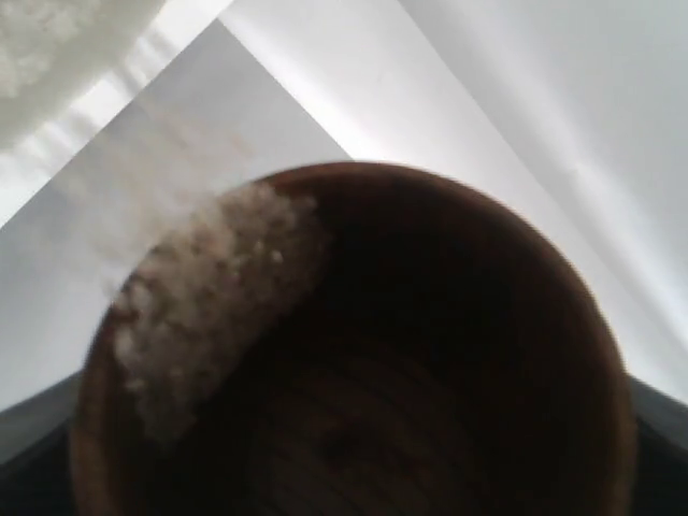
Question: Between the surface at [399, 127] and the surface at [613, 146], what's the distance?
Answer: 12.4 cm

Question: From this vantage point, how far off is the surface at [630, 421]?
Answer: 7.0 cm

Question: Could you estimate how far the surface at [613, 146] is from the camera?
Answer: 30.6 cm

